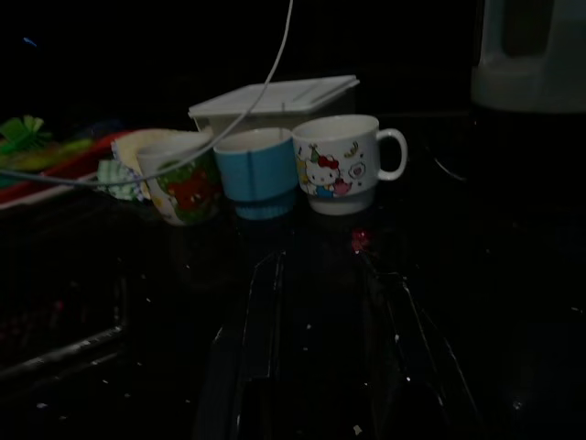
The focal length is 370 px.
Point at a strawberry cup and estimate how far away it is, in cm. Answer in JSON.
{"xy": [179, 184], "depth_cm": 38.3}
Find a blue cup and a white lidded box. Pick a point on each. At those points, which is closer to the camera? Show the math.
Blue cup: at (259, 172), depth ~ 36.3 cm
White lidded box: at (274, 102), depth ~ 42.0 cm
Compare the depths: 36.3 < 42.0
Closer to the camera: blue cup
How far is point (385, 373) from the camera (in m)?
0.071
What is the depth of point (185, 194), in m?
0.390
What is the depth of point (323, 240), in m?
0.336
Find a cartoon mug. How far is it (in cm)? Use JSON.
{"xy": [341, 163], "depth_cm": 33.6}
